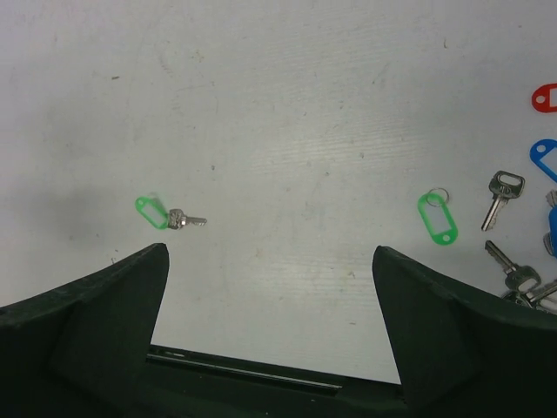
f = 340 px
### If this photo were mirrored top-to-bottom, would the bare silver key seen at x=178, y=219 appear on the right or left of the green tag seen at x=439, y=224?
left

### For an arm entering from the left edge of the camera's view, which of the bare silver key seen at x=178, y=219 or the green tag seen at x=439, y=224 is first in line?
the bare silver key

